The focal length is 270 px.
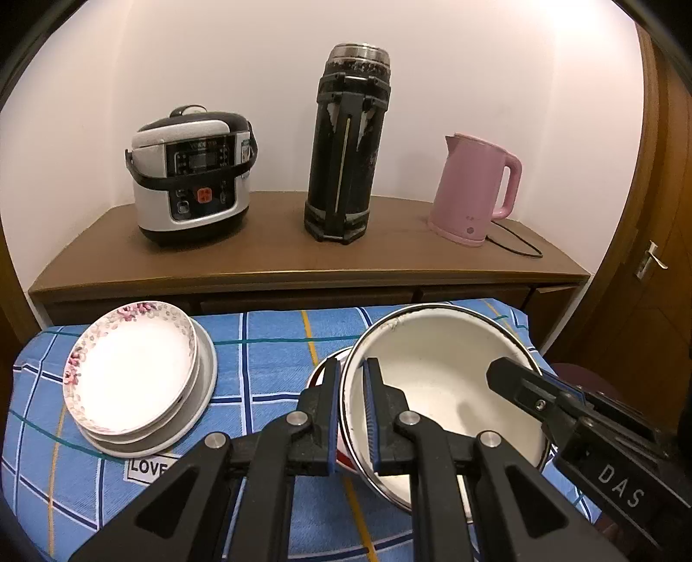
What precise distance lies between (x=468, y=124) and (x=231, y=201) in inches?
28.03

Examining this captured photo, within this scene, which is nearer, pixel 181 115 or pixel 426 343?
pixel 426 343

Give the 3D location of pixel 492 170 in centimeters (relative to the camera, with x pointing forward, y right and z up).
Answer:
(43.9, 29.4, 25.9)

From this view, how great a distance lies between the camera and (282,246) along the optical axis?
1.287 ft

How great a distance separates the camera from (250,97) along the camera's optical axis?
46.7 cm

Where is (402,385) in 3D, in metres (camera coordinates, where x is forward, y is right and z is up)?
(0.138, 0.030, -0.048)

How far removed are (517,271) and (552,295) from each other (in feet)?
0.698

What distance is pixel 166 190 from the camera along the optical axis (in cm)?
27.7

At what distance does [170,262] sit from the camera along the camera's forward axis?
318 mm

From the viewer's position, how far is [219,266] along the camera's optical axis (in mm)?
325

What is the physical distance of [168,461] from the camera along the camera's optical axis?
158mm

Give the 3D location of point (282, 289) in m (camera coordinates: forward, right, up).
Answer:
(0.355, -0.091, 0.010)

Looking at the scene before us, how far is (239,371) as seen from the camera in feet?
0.835

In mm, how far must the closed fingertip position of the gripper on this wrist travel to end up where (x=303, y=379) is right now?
147

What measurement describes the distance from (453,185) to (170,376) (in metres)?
0.570

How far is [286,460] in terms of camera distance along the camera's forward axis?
0.200 feet

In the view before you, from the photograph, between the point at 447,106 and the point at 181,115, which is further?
the point at 447,106

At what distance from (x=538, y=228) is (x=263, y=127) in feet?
3.236

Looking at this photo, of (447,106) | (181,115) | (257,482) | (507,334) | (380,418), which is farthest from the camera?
(447,106)

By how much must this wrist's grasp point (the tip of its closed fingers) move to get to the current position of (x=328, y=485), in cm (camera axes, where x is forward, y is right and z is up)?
(4.7, -1.6, -12.0)

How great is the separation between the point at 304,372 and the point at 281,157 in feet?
1.805

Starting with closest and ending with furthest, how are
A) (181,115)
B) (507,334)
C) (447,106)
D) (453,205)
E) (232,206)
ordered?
(507,334)
(181,115)
(232,206)
(453,205)
(447,106)

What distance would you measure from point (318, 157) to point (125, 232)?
40.5 cm

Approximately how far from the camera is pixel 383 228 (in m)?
0.512

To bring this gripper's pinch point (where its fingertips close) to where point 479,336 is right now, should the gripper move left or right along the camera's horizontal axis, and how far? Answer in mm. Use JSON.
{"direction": "right", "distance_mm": 72}

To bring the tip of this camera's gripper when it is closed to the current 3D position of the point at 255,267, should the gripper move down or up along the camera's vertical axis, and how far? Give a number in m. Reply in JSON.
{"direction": "up", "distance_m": 0.074}

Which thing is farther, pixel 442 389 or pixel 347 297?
pixel 347 297
